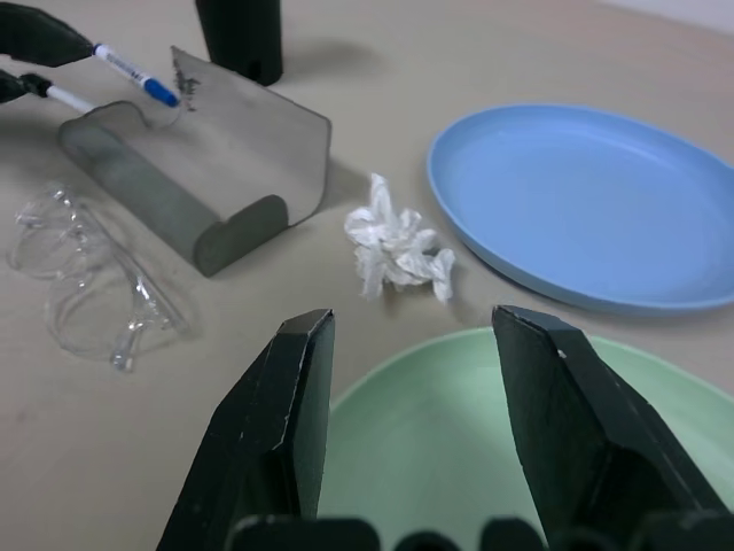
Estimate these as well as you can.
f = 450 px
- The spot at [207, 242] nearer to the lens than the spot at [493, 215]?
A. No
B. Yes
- B
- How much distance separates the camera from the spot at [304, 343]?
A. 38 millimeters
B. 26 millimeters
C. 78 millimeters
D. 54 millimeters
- C
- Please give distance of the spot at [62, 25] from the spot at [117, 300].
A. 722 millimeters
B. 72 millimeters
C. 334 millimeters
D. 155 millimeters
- D
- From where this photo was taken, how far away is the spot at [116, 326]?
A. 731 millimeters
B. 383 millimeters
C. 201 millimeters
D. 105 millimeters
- C
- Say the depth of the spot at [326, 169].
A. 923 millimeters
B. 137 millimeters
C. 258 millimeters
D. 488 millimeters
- C
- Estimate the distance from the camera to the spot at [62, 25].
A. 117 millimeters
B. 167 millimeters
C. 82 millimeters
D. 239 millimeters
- D
